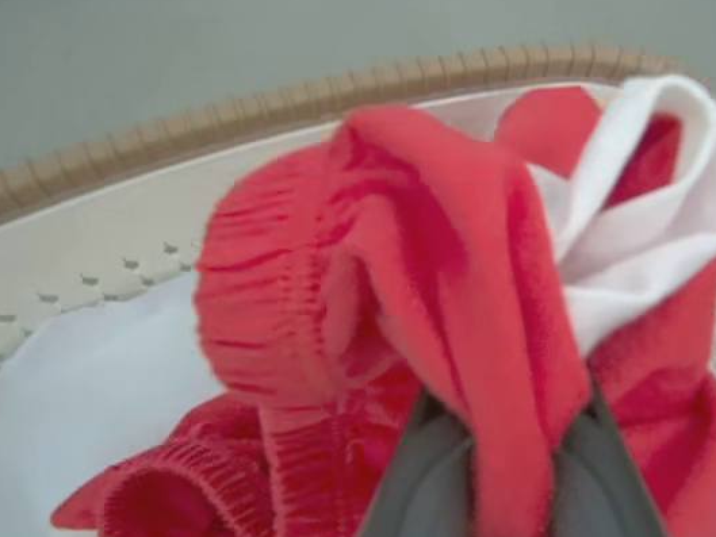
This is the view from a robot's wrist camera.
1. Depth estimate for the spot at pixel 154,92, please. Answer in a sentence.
Relative to the camera, the spot at pixel 154,92 sits at a depth of 370 mm.
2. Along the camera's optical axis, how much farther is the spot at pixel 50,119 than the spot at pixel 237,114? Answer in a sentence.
The additional distance from the camera to the spot at pixel 50,119, beyond the spot at pixel 237,114, is 166 mm.
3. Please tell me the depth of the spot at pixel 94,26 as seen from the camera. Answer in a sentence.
The distance between the lens and the spot at pixel 94,26 is 380 mm.
